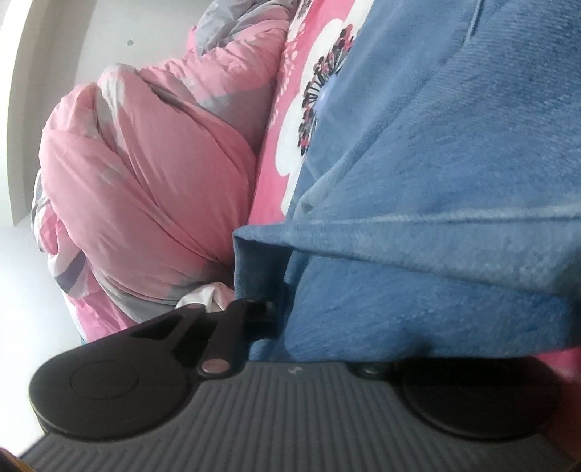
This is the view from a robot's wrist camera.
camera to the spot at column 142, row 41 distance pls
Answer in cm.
170.4 centimetres
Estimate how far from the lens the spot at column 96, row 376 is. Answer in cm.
4.2 centimetres
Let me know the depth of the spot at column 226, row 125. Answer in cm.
41.1 centimetres
